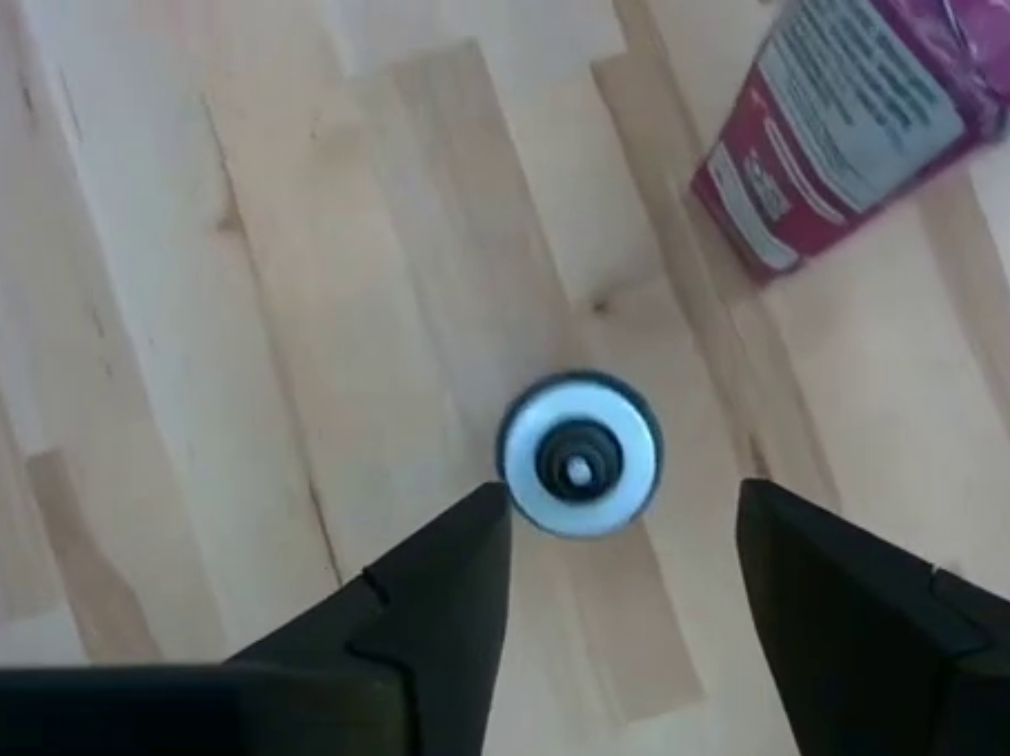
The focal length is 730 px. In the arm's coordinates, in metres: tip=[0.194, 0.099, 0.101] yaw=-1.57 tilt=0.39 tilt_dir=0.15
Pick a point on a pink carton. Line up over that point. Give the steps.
Pink carton: pixel (895, 81)
Going straight down, the gripper lands at: (639, 505)
Error right in the image ≈ 0.039 m
Error up in the image ≈ 0.067 m
Image right, in the arm's axes = (cos(yaw), sin(yaw)) = (cos(-1.57), sin(-1.57)) = (0.001, -1.000)
Image up, in the arm's axes = (-sin(yaw), cos(yaw)) = (1.000, 0.001)
Move = error right · image right + error up · image up = 0.039 · (0.001, -1.000) + 0.067 · (1.000, 0.001) = (0.067, -0.039) m
New position = tip + move = (0.194, 0.099) + (0.067, -0.039) = (0.261, 0.060) m
Length of the move = √(0.067² + (-0.039)²) = 0.078 m
Already lined up (within 0.02 m)? 0.078 ≥ 0.02, so no
